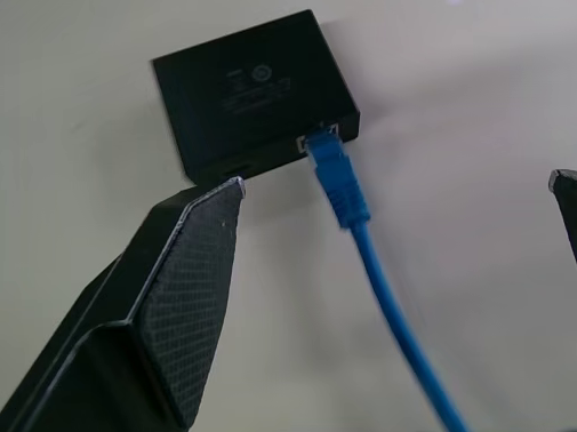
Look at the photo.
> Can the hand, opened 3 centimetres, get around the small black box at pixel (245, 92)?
No.
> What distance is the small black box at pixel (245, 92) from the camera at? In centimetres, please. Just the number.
14.3
